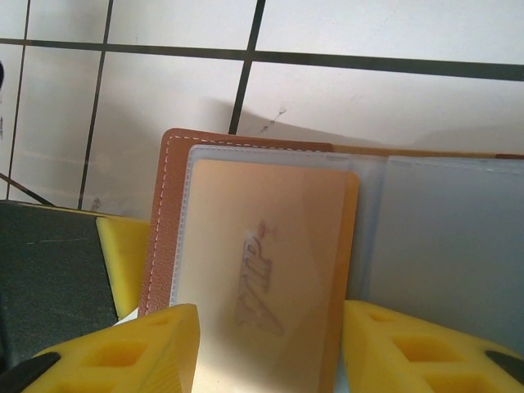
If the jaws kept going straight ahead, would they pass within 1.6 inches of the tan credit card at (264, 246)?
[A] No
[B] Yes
[B] Yes
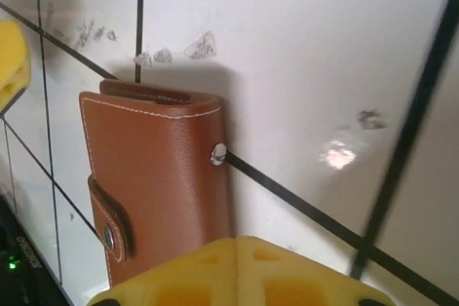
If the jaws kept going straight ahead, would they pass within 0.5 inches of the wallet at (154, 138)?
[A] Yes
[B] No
[B] No
